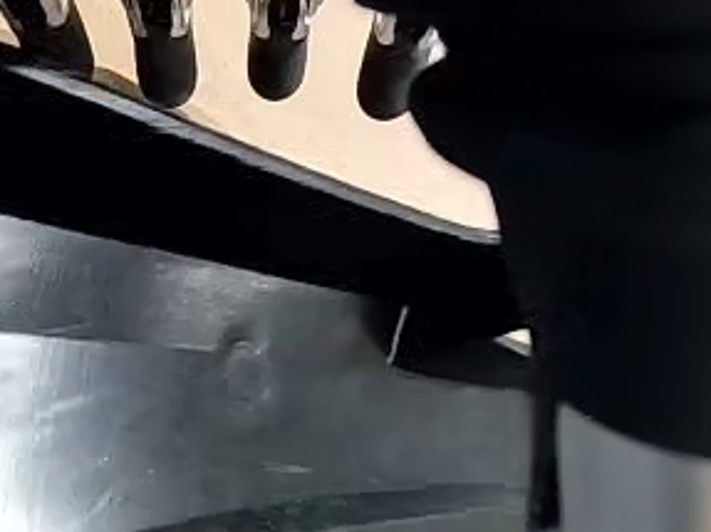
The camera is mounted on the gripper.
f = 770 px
camera proximity point 702,476 vs point 112,466	Point 702,476
distance from camera to point 615,310	6.5 centimetres
point 575,374 to point 615,310 dist	0.8 centimetres
depth at point 551,337	7.2 centimetres
viewer distance to point 571,228	6.5 centimetres
